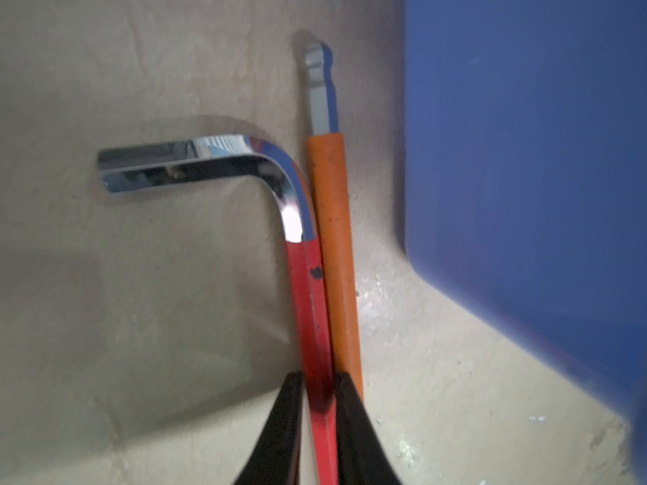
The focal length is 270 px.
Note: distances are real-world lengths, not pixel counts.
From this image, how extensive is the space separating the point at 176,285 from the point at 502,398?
0.551 ft

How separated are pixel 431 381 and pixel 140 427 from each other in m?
0.12

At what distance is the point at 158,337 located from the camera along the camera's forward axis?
0.277 feet

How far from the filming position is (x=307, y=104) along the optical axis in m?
0.08

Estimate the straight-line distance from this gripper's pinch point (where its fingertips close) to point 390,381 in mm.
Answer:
40

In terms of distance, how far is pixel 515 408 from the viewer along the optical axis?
0.15m

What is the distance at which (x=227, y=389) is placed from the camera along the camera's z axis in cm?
9.6

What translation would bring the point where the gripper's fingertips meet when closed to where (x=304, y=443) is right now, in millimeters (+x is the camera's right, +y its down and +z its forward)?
(-5, 24, 11)

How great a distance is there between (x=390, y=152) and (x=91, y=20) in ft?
0.28

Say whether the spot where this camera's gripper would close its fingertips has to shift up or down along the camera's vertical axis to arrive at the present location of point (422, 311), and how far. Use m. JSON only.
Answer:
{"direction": "up", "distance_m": 0.021}

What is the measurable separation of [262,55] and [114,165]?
48 millimetres

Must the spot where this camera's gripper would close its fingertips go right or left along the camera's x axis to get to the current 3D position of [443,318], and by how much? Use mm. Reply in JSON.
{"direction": "right", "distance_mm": 55}

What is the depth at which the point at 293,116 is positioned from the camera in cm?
8.0

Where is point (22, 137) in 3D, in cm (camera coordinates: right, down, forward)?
(-7.2, -2.4, 6.3)

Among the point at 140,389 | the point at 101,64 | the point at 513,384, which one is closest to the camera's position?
the point at 101,64

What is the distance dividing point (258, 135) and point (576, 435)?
258 mm

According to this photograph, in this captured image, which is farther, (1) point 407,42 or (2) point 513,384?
(2) point 513,384

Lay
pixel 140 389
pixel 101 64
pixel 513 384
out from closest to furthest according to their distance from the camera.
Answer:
pixel 101 64
pixel 140 389
pixel 513 384

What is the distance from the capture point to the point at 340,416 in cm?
7.9

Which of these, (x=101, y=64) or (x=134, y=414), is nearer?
(x=101, y=64)

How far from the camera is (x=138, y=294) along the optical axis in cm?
8.0

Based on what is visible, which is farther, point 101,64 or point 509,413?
point 509,413

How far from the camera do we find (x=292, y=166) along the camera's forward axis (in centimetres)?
7.7

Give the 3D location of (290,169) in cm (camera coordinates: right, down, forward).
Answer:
(-1.0, -1.9, 7.6)

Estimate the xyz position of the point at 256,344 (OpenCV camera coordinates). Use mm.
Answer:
(-24, 33, 95)

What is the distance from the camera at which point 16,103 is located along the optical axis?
0.06 meters

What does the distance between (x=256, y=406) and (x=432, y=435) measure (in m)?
0.09
